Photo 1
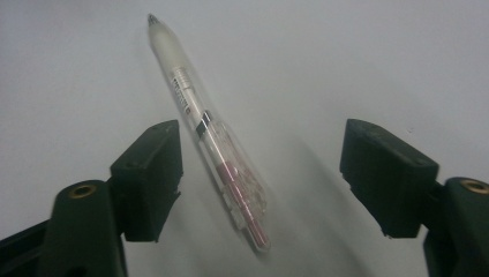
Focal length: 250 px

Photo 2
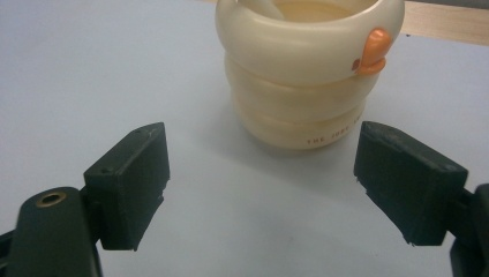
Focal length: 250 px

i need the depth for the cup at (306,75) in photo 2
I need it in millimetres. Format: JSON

{"estimate_mm": 122}

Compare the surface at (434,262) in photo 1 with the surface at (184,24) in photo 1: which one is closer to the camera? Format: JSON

{"estimate": "surface at (434,262) in photo 1"}

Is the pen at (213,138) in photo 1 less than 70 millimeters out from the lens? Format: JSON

{"estimate": false}

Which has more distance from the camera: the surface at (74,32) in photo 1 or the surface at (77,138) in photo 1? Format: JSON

{"estimate": "surface at (74,32) in photo 1"}

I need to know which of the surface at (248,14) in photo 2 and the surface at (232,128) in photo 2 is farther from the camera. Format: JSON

{"estimate": "surface at (232,128) in photo 2"}

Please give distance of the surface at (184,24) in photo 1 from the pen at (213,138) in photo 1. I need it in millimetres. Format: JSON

{"estimate_mm": 90}

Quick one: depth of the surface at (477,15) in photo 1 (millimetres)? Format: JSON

{"estimate_mm": 164}

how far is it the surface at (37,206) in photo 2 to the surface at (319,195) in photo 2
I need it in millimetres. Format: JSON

{"estimate_mm": 151}

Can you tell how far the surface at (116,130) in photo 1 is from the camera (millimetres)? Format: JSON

{"estimate_mm": 127}

